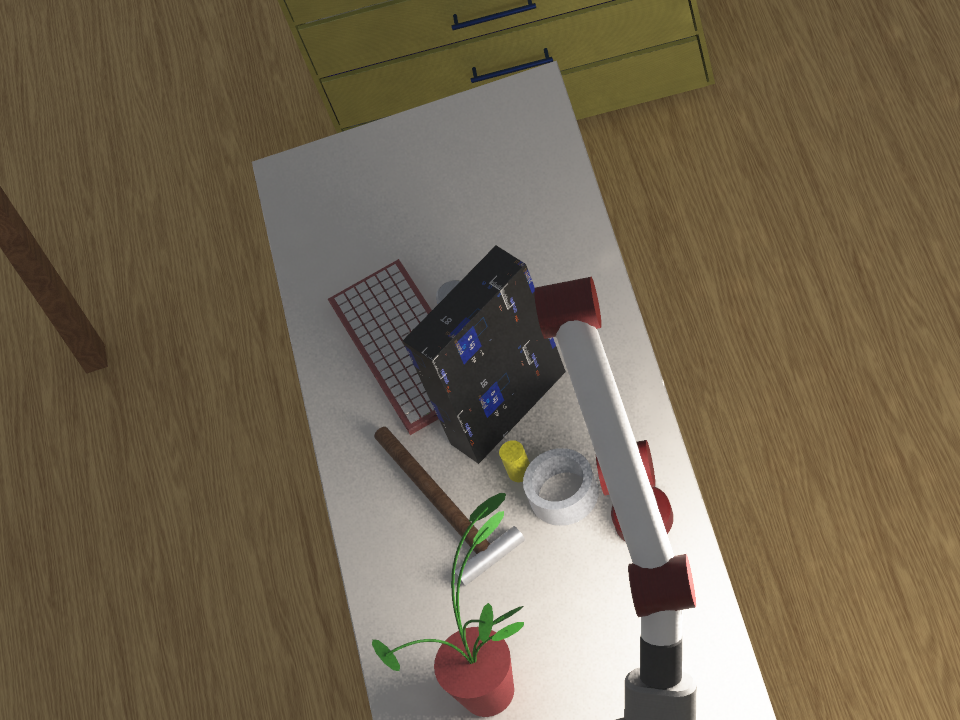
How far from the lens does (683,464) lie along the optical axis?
3374 mm

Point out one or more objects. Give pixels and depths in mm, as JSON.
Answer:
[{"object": "keyboard", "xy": [381, 335], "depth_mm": 3606}, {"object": "hammer", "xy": [450, 511], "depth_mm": 3392}]

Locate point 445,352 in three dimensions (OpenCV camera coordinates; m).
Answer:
(-0.048, -0.010, 3.238)

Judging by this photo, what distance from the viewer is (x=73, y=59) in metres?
5.249

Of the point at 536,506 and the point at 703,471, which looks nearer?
the point at 536,506

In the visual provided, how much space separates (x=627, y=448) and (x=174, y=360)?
205.3cm

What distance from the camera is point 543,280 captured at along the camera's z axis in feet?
11.854

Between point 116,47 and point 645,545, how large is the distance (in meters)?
2.802

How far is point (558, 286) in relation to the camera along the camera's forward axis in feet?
9.390

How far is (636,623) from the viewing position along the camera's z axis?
3251 mm

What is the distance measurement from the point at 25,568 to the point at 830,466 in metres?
1.566

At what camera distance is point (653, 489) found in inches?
130.79

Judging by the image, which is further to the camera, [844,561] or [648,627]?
[844,561]

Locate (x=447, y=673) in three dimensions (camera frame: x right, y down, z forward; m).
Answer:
(-0.044, 0.428, 3.166)

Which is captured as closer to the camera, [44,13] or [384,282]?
[384,282]

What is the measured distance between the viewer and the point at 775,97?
472.4cm

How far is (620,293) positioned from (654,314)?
94.3 centimetres

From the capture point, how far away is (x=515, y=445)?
11.112ft
